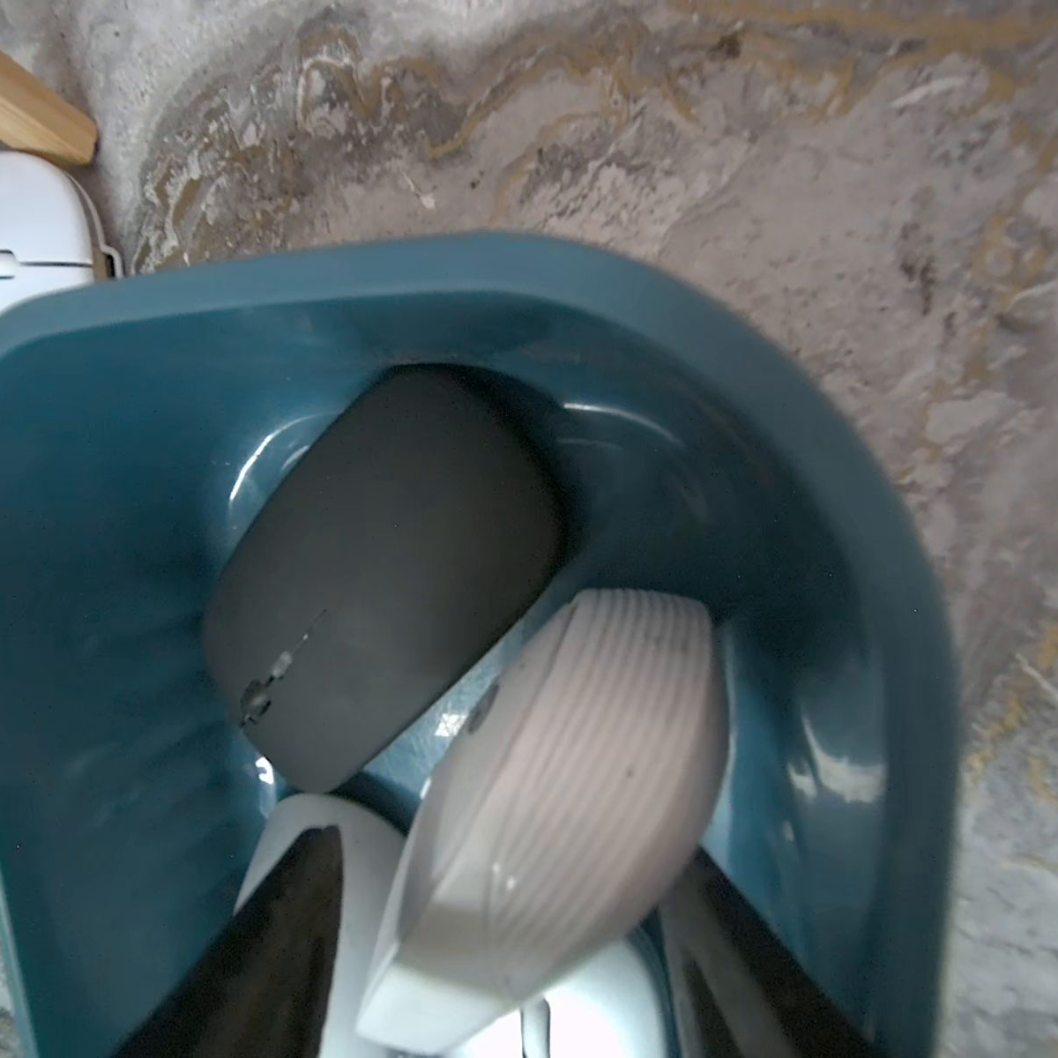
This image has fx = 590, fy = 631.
**i wonder if the grey mouse at (396, 556) is wider than 100 millimeters
(yes/no)**
no

**What depth would a depth sensor at the camera report for the grey mouse at (396, 556)?**
128 millimeters

